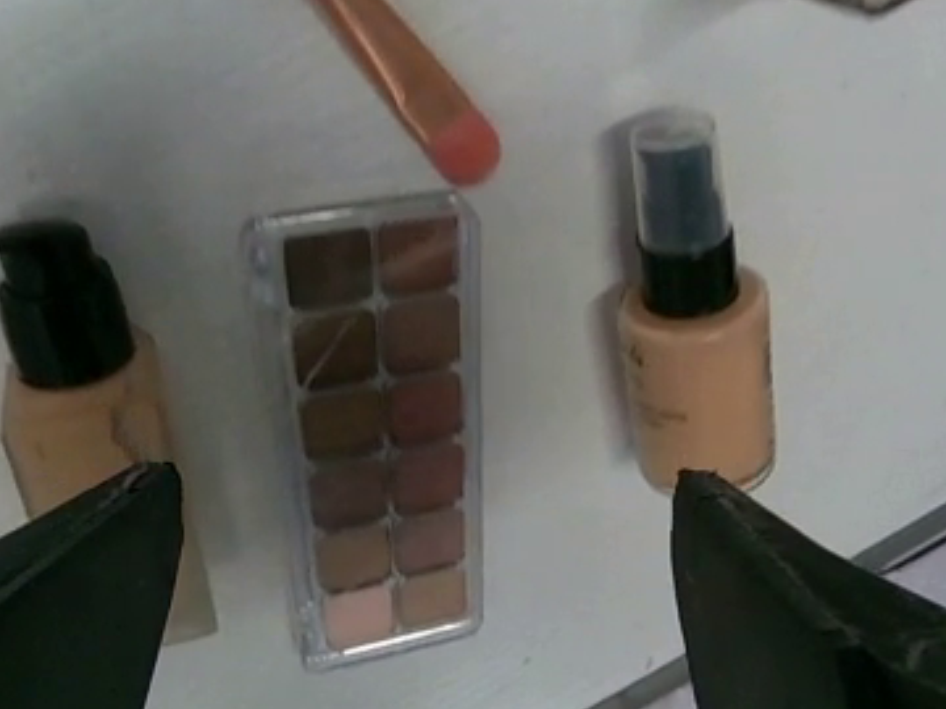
<question>If a tracker's offset is estimated x minus true x (rightward positive), and it put the estimate on the beige bottle at (697,311) when the truth was the brown eyeshadow palette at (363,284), is the offset negative or positive?</question>
<answer>Positive.</answer>
<question>Of the gripper's right or left sides in the wrist camera view, which one has the beige bottle at (697,311)?</question>
<answer>Right.</answer>
